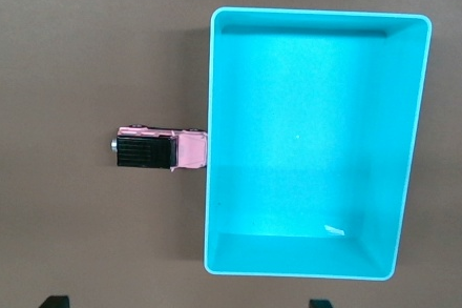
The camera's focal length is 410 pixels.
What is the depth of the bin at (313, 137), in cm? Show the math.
True span ≈ 26.4 cm
Edge pixels: (210, 140), (412, 147)
Span in pixels = √((412 - 210)² + (147 - 140)²) = 202 px
Depth = focal length × true span / span in pixels = 410 × 26.4 / 202 = 53.6 cm
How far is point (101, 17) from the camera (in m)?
0.549
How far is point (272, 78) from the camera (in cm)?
56.4
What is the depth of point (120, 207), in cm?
61.4
